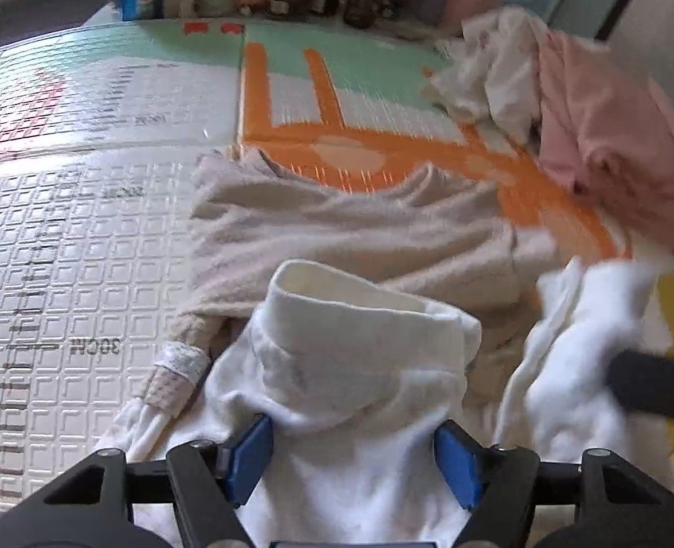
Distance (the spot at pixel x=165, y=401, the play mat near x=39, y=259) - 0.138 metres.
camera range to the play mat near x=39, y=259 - 0.209 metres.
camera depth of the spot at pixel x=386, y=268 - 0.204 metres.
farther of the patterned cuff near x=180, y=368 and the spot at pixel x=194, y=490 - The patterned cuff near x=180, y=368.
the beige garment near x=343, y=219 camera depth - 0.218 metres.
